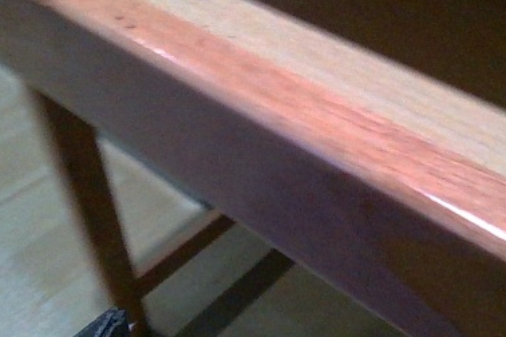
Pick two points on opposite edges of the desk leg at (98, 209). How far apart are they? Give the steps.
Actual size ≈ 4.5 cm
Opposite edges: (78, 217), (113, 204)
Apparent size = √((113 − 78)² + (217 − 204)²) = 37 px
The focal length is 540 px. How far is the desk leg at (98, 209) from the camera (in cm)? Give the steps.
Distance = focal length × actual size ÷ apparent size = 540 × 4.5 ÷ 37 = 65.7 cm
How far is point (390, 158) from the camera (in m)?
0.119
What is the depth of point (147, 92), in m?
0.155
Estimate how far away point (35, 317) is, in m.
0.872
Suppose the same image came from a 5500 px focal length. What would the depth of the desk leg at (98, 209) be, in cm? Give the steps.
Distance = focal length × actual size ÷ apparent size = 5500 × 4.5 ÷ 37 = 668.9 cm
